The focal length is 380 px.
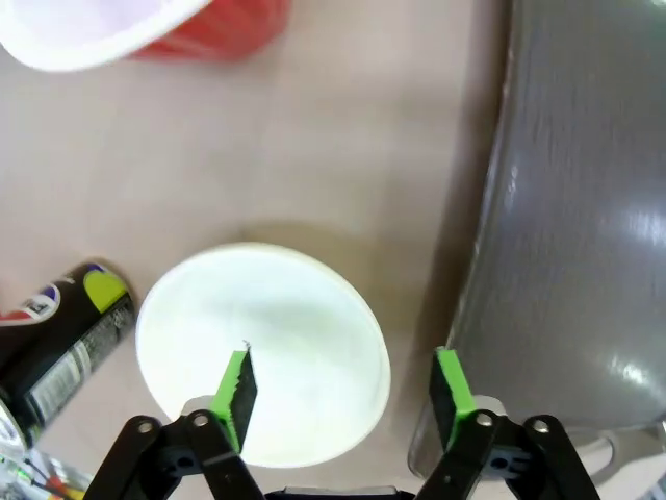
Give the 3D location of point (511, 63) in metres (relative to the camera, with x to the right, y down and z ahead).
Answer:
(0.083, -0.094, 0.151)

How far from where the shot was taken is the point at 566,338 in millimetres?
196

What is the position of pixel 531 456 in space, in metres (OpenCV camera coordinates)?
(0.053, 0.055, 0.085)

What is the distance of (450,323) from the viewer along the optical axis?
0.20m

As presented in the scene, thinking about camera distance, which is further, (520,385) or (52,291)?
(520,385)

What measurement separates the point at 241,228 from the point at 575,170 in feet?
0.57

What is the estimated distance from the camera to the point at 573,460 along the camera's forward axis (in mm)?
74

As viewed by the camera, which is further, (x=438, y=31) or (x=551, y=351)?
(x=551, y=351)

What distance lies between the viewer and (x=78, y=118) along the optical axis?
0.17 metres

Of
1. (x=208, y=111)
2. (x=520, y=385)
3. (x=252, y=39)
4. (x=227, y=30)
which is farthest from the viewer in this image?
(x=520, y=385)

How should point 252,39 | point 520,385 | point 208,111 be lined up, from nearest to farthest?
point 252,39, point 208,111, point 520,385

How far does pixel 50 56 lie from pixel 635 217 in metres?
0.27

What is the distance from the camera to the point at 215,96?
0.16m

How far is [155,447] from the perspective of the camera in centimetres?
8.4

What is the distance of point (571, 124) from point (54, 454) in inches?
19.22

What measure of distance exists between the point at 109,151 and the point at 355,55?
0.446 ft

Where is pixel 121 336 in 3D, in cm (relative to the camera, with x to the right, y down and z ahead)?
(-12.1, 4.4, 18.4)

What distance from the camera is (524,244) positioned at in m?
0.18

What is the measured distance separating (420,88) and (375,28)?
35 millimetres

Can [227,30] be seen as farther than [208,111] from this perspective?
No

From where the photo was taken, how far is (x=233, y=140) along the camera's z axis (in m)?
0.17

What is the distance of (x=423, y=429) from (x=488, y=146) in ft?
0.50

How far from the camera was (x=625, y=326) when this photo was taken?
0.635 ft
